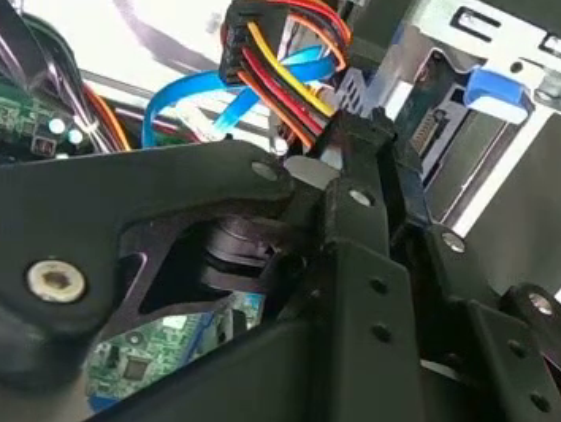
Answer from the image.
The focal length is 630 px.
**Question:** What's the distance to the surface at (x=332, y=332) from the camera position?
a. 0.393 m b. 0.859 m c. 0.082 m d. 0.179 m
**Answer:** c. 0.082 m

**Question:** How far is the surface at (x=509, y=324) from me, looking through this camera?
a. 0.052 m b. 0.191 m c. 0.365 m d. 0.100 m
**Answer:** d. 0.100 m

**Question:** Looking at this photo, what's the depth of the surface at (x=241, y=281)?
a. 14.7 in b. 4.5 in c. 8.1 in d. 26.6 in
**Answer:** b. 4.5 in

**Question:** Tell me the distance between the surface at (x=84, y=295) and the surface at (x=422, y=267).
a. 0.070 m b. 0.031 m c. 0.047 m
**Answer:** a. 0.070 m

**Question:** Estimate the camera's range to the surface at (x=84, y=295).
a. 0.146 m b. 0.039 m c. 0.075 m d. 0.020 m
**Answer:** c. 0.075 m

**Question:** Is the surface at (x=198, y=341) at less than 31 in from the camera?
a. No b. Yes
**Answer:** b. Yes

